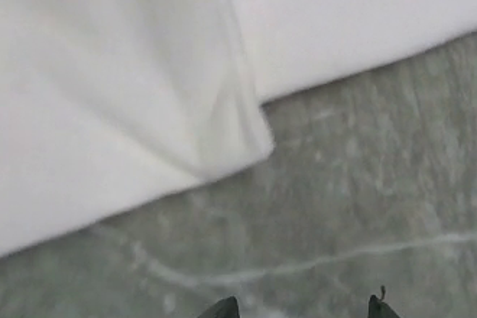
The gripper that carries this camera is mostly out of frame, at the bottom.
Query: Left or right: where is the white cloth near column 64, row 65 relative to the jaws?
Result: Left
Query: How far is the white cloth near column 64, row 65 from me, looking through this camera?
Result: 21.3 centimetres
